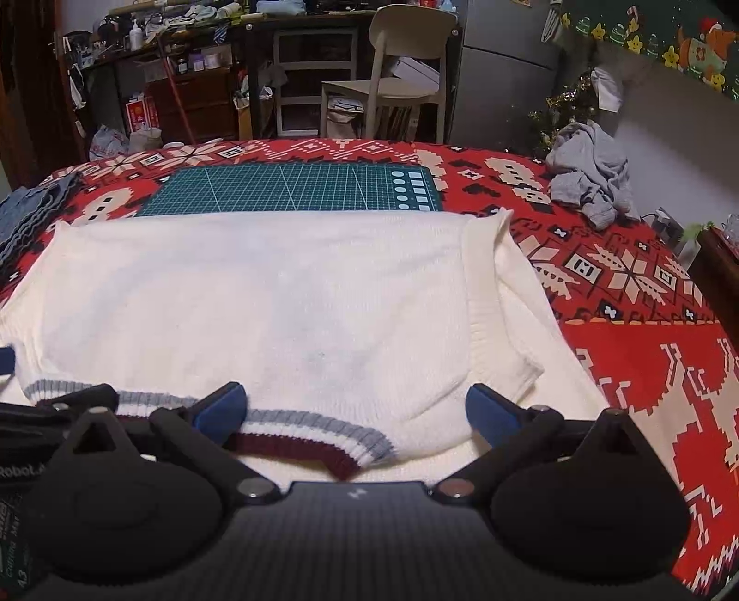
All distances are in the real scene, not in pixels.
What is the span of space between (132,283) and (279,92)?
6.174 ft

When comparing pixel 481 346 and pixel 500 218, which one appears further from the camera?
pixel 500 218

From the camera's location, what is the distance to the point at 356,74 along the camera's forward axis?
1.580m

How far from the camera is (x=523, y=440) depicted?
7.0cm

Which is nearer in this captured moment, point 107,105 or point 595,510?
point 595,510

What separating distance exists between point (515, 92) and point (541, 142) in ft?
0.989

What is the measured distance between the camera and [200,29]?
1.167 meters

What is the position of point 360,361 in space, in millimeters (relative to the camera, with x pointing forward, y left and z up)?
(163, -2, -27)

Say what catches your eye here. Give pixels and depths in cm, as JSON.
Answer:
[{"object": "green cutting mat", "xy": [286, 189], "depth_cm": 31.8}, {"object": "grey garment", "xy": [589, 175], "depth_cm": 31.9}, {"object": "red patterned cloth", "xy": [646, 370], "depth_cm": 17.5}]

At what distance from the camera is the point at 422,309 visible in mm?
183

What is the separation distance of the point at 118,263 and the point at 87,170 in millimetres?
373

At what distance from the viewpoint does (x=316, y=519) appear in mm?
47

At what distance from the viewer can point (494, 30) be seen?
1077mm

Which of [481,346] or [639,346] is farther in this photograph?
[639,346]

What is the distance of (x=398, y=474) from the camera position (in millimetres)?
130

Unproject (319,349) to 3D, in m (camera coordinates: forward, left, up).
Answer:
(0.168, 0.018, -0.022)

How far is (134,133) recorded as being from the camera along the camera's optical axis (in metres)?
1.506

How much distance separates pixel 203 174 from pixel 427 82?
1.422m
